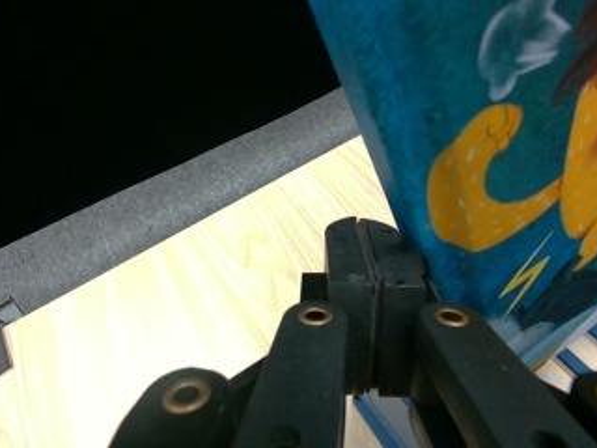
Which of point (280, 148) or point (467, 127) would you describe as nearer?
point (467, 127)

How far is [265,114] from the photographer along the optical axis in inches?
49.78

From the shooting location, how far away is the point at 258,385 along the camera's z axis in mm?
55

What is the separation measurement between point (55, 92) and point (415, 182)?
1.05 meters

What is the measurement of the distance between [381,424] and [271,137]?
123.5cm

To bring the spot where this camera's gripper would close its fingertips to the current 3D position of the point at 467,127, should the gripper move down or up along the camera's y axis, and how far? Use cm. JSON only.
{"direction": "up", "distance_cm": 2.6}

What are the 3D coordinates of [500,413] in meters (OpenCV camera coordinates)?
(0.025, 0.024, 0.049)

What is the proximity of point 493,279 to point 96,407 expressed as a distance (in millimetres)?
237

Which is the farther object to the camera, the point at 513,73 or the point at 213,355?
the point at 213,355

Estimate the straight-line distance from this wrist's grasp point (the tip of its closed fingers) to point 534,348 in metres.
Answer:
0.10

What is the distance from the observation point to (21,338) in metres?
0.28

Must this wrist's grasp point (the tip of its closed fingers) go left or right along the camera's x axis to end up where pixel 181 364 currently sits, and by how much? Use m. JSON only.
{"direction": "left", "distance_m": 0.085}

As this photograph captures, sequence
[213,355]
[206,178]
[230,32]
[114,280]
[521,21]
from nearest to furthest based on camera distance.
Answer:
[521,21]
[213,355]
[114,280]
[230,32]
[206,178]

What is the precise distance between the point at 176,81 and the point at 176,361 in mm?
922

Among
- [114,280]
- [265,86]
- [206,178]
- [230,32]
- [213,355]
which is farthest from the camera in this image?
[206,178]

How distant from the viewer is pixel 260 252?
0.29 meters

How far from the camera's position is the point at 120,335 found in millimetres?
266

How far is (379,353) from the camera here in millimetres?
82

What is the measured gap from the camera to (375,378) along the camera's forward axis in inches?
3.37

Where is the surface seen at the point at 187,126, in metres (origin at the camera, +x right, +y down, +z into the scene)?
(-0.308, -0.274, 1.152)

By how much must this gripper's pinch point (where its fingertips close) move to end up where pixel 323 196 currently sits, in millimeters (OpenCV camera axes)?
(4, -27, 195)

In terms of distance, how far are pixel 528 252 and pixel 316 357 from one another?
0.06m

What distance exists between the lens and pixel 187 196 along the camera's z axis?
126.1 centimetres

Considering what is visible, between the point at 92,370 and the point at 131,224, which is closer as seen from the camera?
the point at 92,370

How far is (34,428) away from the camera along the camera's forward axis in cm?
23.9

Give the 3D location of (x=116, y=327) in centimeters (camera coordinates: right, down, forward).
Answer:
(-11.8, 6.7, 27.0)
